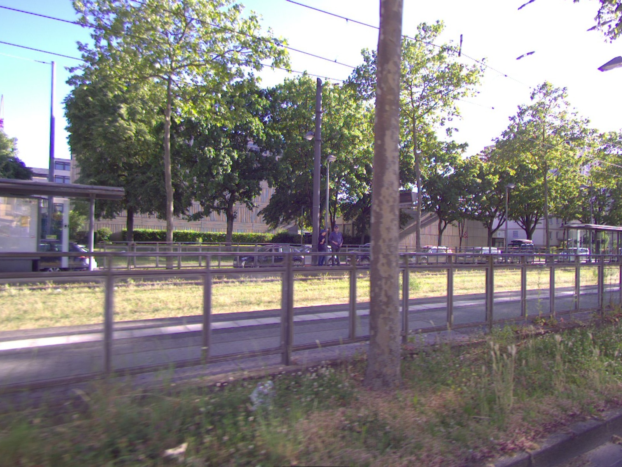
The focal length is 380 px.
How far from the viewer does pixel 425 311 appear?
6.03 m

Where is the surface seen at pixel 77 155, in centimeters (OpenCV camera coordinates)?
(-2067, -664, 3420)

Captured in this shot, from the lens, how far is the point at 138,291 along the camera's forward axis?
972cm

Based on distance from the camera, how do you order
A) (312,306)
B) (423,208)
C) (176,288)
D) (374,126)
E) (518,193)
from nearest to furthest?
1. (374,126)
2. (312,306)
3. (176,288)
4. (518,193)
5. (423,208)

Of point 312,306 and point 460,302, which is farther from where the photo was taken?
point 312,306

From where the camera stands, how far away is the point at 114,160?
37.1 metres

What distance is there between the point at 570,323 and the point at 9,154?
6784 centimetres

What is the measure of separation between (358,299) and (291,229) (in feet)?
156

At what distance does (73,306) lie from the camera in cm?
735

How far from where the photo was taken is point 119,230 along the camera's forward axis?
44.1 metres

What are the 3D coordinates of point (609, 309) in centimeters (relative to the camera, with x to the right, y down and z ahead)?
(478, 116, 604)

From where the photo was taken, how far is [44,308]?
7.11m

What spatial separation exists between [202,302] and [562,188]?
50.1 meters

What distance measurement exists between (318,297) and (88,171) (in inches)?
1209

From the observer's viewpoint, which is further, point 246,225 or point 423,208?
point 246,225

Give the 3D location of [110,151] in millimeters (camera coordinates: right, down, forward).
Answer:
(-16350, -6420, 31612)

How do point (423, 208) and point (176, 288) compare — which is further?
point (423, 208)

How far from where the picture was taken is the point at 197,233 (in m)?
47.6

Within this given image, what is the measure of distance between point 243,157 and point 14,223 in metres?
21.3

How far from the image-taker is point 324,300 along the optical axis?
8518 mm

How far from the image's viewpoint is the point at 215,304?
806 centimetres

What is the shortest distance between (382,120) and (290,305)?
5.40 m

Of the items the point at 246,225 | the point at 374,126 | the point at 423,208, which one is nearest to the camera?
the point at 374,126
